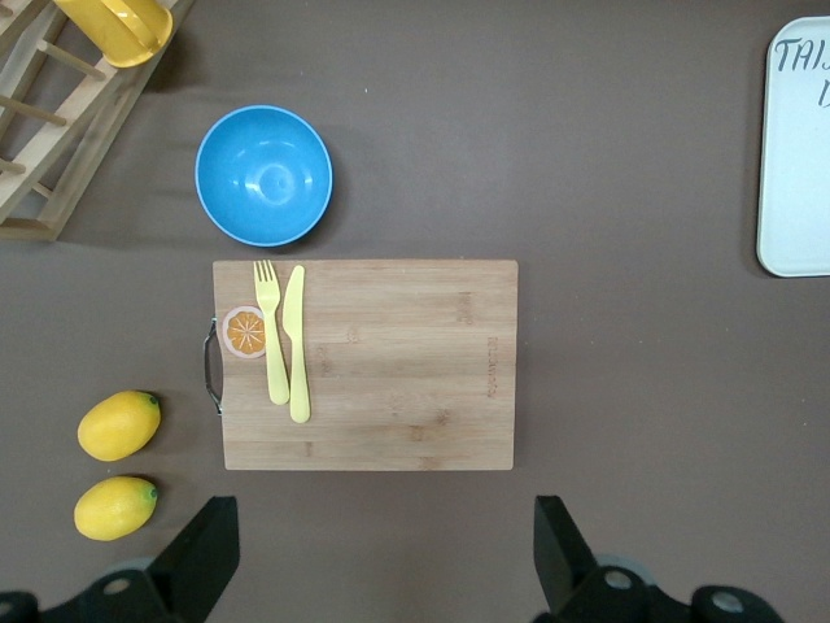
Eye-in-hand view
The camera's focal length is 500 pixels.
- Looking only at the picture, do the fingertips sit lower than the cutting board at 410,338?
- Yes.
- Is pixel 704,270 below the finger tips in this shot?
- No.
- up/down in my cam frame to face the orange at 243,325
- To line up on the orange at 243,325, the camera view shows the gripper should go up.
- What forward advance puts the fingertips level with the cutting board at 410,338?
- Measured along the approach axis, the fingertips are short of the cutting board at 410,338 by 39.0 centimetres.
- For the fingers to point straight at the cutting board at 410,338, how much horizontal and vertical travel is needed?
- For the TCP to aim directly at the cutting board at 410,338, the required in-plane correction is 0.0 centimetres right and 0.5 centimetres up.
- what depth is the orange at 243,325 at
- From the lens, the orange at 243,325 is about 54.9 centimetres away.
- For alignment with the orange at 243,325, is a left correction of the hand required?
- Yes
